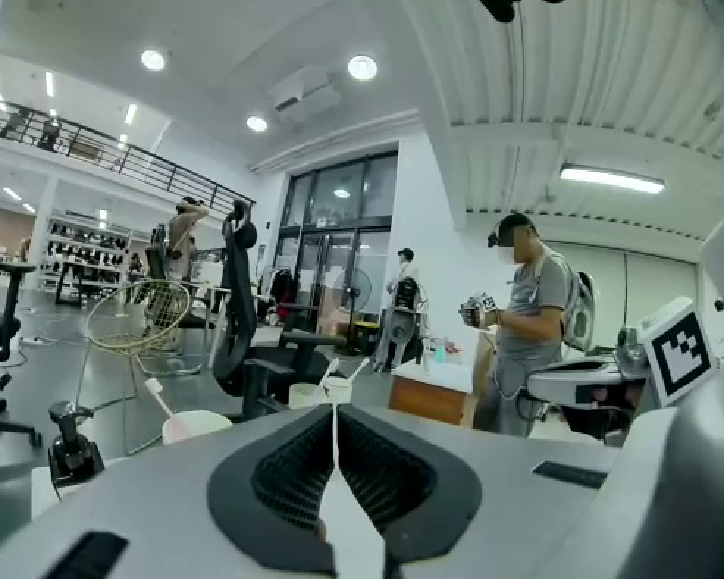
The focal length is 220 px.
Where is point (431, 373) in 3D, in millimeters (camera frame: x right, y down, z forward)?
(387, 461, 1168)

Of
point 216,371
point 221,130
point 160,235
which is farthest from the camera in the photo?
point 221,130

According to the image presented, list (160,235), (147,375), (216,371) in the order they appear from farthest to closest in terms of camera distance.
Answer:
(160,235) > (147,375) > (216,371)

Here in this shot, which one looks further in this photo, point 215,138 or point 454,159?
point 215,138

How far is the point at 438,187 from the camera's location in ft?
12.33

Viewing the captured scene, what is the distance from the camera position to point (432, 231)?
12.168 ft

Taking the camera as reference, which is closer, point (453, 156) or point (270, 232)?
point (453, 156)

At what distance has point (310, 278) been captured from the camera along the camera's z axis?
5.13 metres

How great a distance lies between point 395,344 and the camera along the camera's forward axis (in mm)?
2895

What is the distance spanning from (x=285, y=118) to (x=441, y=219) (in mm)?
4359

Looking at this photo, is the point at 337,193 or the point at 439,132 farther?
the point at 337,193

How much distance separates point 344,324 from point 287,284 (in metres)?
2.00

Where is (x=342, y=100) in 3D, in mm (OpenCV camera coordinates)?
(-288, -4071, 3952)

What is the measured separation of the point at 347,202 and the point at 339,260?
4.741 ft

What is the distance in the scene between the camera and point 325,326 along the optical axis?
3831 millimetres

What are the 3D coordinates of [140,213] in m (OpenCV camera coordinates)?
(-4.556, -1.658, 3.162)

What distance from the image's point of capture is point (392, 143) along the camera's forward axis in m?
4.39

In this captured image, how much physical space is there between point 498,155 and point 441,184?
1752mm

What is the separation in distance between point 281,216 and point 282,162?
5.125ft

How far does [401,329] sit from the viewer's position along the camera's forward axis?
2.80 metres

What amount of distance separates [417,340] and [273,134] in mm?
6025

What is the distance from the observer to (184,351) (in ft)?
5.82

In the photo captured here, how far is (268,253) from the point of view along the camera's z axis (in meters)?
5.46
